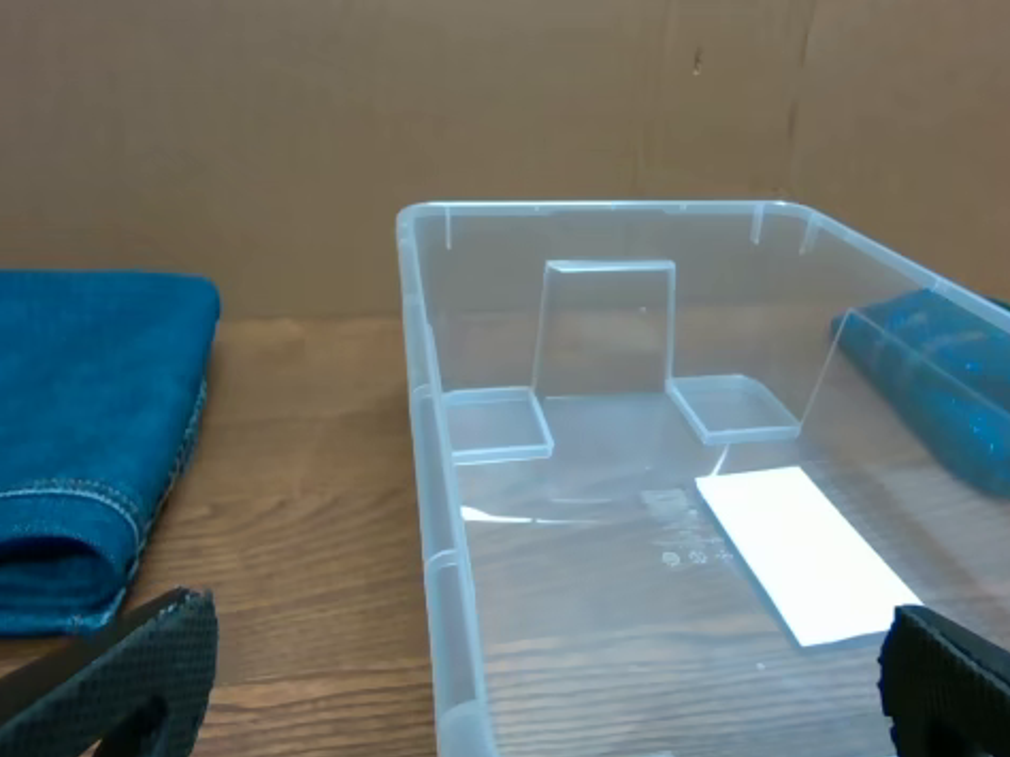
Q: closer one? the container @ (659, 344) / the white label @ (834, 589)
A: white label
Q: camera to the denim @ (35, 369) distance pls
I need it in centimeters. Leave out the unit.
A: 38.4
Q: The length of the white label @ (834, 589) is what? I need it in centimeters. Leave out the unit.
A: 11.7
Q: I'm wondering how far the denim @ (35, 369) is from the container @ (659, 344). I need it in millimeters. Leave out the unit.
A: 380
